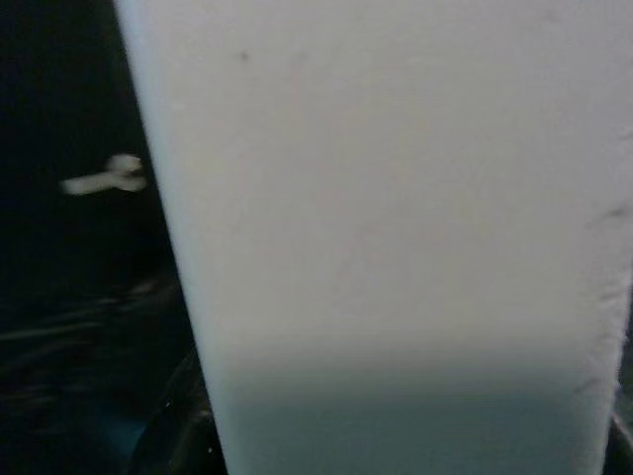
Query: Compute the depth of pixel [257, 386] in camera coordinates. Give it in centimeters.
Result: 6 centimetres
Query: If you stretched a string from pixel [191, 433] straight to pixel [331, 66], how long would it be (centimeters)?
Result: 6 centimetres
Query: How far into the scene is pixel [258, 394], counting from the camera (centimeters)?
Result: 6 centimetres
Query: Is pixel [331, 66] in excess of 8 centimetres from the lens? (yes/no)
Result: No
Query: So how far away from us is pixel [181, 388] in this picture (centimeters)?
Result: 6 centimetres
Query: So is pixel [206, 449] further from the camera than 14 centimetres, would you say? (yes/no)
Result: No
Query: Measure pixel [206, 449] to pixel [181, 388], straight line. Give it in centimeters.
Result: 1 centimetre
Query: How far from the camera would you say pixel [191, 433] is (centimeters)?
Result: 6 centimetres
